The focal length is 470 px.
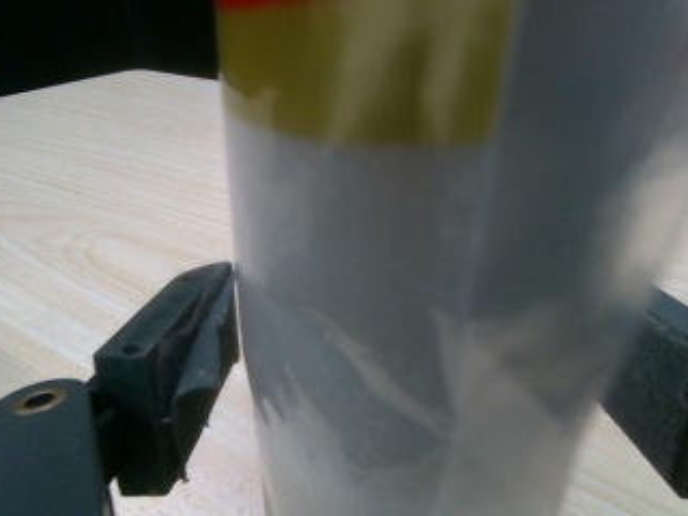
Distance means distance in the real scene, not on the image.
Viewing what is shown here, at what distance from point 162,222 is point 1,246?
8.9cm

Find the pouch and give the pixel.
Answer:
(388,216)

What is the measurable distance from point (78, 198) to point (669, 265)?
382 mm

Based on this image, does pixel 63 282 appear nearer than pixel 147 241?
Yes

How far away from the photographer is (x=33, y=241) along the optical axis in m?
0.281

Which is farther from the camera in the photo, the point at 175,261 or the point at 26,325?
the point at 175,261

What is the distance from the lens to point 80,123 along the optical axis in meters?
0.459

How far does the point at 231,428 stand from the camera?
173mm

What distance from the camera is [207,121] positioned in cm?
47.2

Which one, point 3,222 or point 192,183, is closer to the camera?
point 3,222

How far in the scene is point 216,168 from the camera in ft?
1.231

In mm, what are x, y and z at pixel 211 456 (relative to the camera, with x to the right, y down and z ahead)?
(-46, 69, 163)

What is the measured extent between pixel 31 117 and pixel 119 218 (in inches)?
10.24

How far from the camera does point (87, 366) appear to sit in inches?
7.79

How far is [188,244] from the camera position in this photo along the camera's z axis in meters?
0.281

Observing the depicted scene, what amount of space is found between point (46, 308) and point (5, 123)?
1.066 feet

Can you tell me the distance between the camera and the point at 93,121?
1.522ft

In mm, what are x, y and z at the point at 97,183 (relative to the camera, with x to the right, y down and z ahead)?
(-181, -55, 349)
